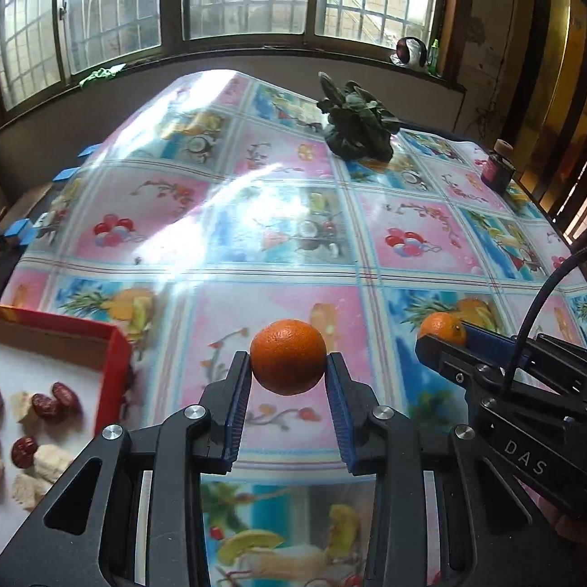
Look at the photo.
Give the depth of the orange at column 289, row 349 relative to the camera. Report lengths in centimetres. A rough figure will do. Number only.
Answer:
11
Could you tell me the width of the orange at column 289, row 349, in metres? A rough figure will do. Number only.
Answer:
0.03
